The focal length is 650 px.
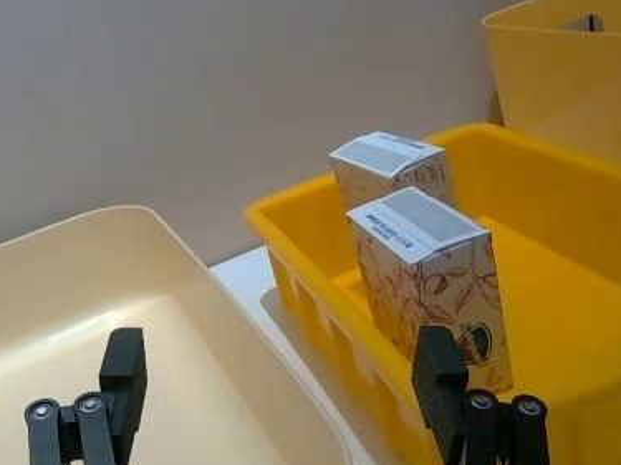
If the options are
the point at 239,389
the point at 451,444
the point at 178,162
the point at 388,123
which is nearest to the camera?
the point at 451,444

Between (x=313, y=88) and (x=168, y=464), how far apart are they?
0.299m

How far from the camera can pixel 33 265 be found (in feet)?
1.431

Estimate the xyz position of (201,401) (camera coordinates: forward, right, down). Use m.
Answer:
(0.358, -0.061, 0.094)

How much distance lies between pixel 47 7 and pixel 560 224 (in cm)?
34.6

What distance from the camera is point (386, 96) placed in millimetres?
534

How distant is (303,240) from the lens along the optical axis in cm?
42.8

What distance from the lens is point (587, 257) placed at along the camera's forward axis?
386 mm

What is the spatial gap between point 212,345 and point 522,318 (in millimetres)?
174

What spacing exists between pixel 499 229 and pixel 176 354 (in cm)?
23.1

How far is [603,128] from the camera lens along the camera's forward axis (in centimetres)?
45.1

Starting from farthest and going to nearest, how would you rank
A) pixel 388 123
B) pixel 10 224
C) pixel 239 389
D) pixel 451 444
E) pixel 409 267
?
pixel 388 123 > pixel 10 224 > pixel 239 389 > pixel 409 267 > pixel 451 444

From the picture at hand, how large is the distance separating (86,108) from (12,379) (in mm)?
190

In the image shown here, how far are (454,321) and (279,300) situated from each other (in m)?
0.200

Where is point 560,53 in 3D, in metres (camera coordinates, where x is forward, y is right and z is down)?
(0.451, 0.168, -0.121)

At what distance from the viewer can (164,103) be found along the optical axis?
0.457 meters

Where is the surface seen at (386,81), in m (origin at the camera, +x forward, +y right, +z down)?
(0.529, 0.060, -0.121)

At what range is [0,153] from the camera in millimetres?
420

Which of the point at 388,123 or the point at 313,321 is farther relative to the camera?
the point at 388,123

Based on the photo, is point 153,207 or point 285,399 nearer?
point 285,399

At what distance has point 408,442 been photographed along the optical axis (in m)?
0.281

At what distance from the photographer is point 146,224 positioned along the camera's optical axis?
43.4cm
